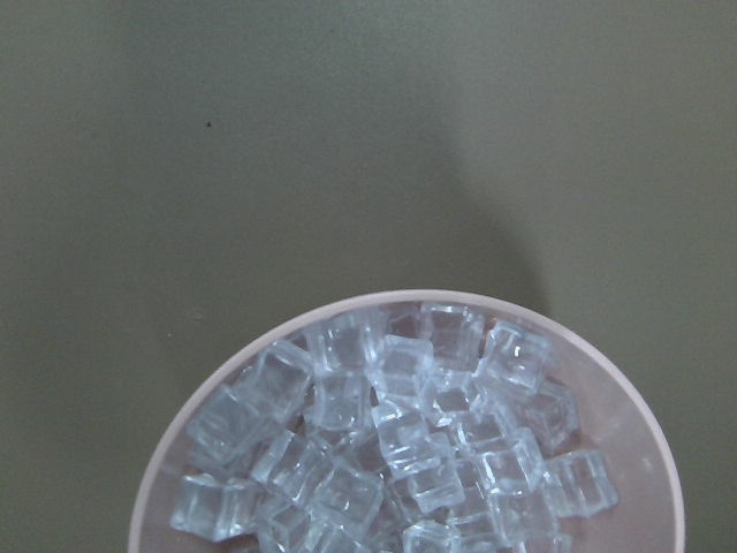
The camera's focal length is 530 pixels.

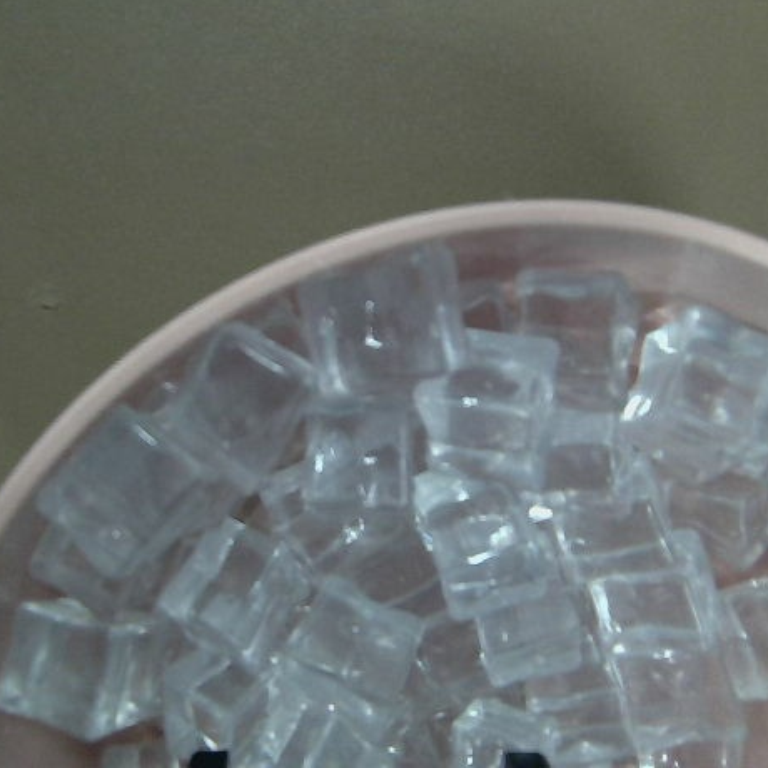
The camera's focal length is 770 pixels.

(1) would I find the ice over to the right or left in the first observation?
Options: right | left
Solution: right
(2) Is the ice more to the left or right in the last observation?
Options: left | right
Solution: left
